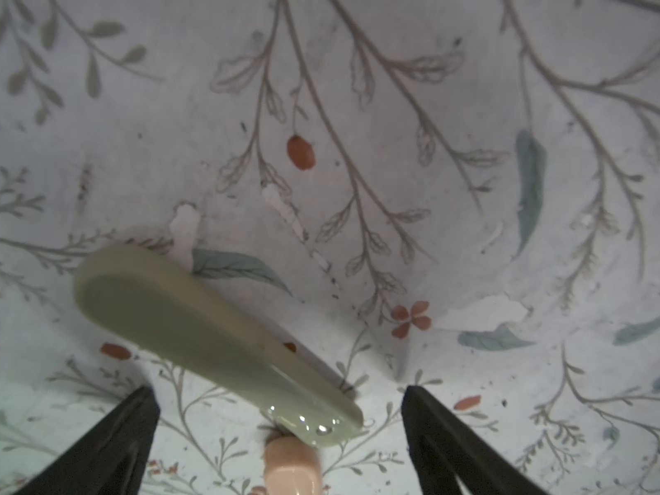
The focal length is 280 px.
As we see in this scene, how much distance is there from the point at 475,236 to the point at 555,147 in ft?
0.087

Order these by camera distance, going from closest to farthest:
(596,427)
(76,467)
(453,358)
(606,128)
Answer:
(76,467)
(606,128)
(453,358)
(596,427)

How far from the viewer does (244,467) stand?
112 mm

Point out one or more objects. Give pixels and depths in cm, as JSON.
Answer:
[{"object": "peach-pink knife", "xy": [293, 467], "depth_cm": 10.1}, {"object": "olive knife", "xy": [208, 335], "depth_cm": 7.1}]

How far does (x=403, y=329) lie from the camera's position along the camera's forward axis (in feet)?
0.311

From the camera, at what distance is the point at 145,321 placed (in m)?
0.066

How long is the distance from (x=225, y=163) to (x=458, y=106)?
56mm

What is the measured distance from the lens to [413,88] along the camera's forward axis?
0.216 ft

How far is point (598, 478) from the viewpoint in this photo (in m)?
0.166

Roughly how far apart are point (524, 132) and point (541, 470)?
15.7 cm

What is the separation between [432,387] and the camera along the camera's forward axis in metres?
0.110

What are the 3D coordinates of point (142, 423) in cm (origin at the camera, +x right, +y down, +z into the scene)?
(-5.8, 5.1, 7.7)

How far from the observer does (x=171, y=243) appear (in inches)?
2.61

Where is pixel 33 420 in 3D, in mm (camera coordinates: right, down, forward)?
(-101, 56, 80)

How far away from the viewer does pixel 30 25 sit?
0.044m

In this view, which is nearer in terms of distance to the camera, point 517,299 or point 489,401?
point 517,299

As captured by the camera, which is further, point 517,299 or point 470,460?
point 517,299

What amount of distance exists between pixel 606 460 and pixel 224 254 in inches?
8.05
